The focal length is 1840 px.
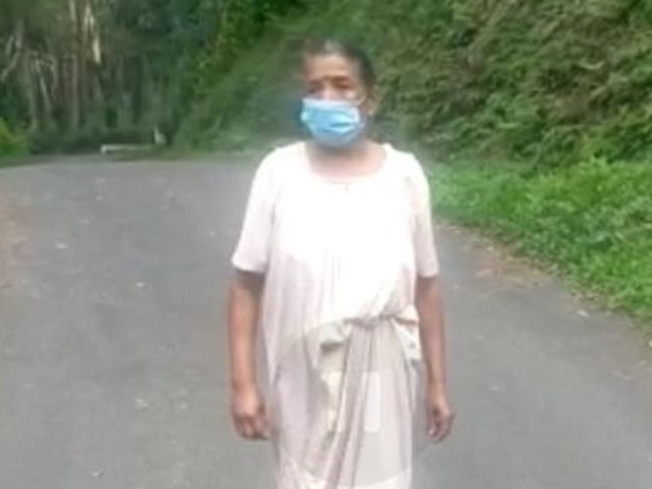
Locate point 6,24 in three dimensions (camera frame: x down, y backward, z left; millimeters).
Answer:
(-7249, -60983, 10542)

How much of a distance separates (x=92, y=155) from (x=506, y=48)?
28.3 m

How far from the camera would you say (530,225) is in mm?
14477

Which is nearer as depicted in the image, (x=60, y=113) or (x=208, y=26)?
(x=208, y=26)

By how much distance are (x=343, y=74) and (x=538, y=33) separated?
55.9 ft

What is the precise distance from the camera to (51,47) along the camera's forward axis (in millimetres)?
63059

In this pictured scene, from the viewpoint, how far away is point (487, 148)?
20537mm

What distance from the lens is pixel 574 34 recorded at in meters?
20.5

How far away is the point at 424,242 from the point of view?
481 centimetres

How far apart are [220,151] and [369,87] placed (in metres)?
27.3

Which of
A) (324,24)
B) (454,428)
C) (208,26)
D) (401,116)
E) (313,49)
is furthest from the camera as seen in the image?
(208,26)

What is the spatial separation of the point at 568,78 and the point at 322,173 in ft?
51.1

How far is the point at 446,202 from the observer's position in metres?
17.0

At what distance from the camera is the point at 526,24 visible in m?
22.2

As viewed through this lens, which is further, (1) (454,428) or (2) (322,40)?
(1) (454,428)

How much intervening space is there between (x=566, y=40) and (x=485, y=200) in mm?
4719

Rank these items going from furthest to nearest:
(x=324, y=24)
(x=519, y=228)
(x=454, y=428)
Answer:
(x=324, y=24) > (x=519, y=228) > (x=454, y=428)

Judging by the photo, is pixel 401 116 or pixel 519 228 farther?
pixel 401 116

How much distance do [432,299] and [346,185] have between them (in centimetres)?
44

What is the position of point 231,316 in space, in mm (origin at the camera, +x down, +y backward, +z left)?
(189, -4868, 250)

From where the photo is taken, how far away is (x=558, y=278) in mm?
12797

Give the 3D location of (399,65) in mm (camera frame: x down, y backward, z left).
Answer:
(-2520, -25940, -1028)

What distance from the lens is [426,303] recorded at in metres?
4.89
